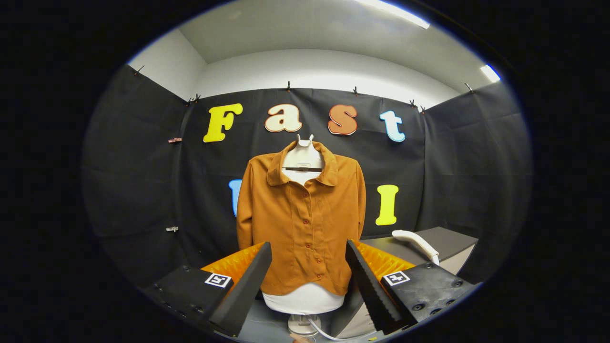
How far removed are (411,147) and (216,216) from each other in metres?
1.499

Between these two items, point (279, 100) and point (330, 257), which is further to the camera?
point (279, 100)

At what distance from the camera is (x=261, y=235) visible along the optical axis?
1.469ft

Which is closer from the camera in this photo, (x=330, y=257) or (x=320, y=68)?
(x=330, y=257)

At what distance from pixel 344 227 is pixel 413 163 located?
0.932 m

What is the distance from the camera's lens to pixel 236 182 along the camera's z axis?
0.865 meters

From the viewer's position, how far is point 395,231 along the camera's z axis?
0.555 m

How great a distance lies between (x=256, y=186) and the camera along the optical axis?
0.476 meters

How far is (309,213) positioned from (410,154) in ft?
3.319

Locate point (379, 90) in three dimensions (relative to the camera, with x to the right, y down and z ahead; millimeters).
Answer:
(613, -868, 1048)

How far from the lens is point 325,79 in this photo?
101.2cm

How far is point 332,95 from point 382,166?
68.5cm

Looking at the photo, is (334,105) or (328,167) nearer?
(328,167)

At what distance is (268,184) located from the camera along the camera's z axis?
484mm

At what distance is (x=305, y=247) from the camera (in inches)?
17.86

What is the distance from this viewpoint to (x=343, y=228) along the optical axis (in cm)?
47.5

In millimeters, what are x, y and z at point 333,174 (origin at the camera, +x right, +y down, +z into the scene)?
(79, -14, 490)

